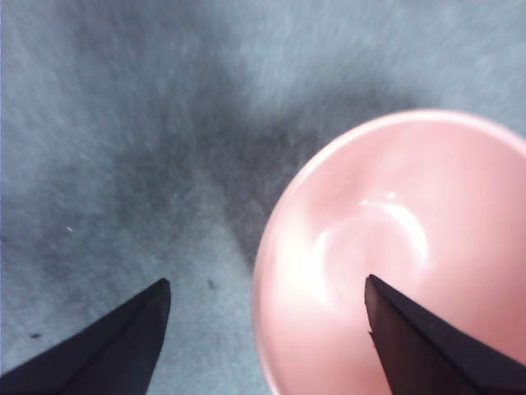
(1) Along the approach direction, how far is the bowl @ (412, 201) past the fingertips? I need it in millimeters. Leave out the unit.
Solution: 46
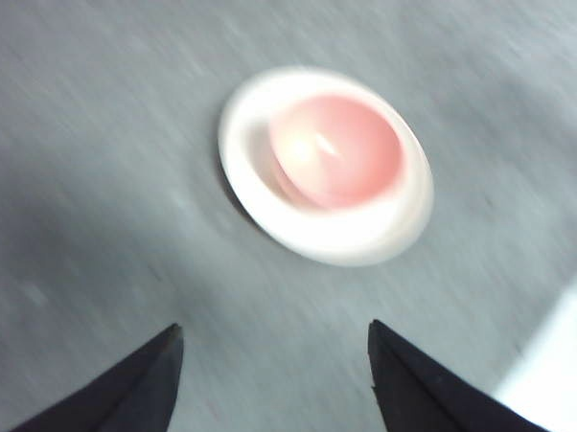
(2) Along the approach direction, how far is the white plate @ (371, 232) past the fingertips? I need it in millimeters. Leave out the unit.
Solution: 265
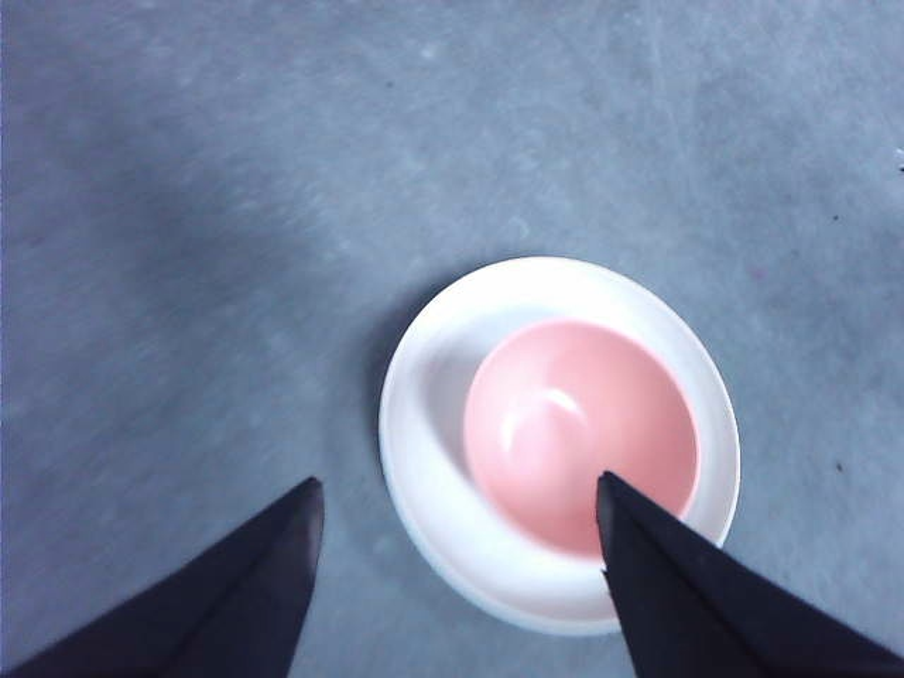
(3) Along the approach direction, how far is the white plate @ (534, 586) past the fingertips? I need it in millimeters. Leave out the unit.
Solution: 159
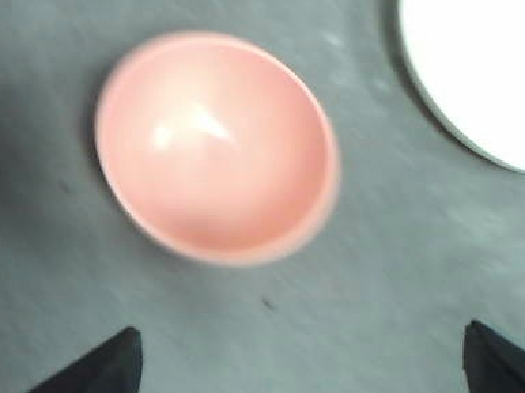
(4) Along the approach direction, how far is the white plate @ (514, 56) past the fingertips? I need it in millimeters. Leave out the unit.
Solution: 380
